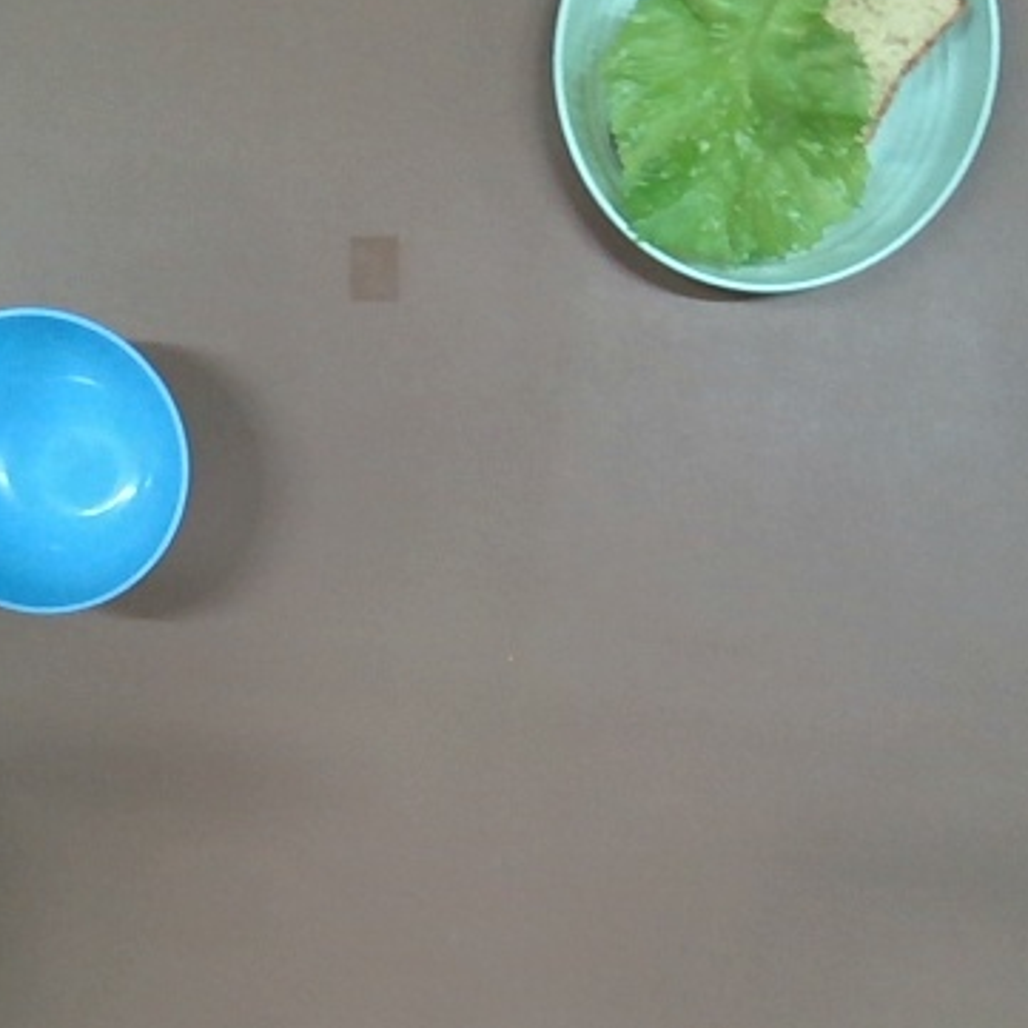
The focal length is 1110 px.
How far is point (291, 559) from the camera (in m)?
0.554
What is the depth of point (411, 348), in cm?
53.4
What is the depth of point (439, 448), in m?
0.543
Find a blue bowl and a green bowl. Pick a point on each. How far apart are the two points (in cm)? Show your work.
Blue bowl: at (41, 445), depth ≈ 53.6 cm
Green bowl: at (932, 132), depth ≈ 50.4 cm
Gap in the image plane ≈ 44.3 cm
Depth gap = 53.6 - 50.4 = 3.2 cm
Distance = sqrt(gap in the image plane^2 + depth gap^2) = sqrt(44.3^2 + 3.2^2) = 44.4 cm
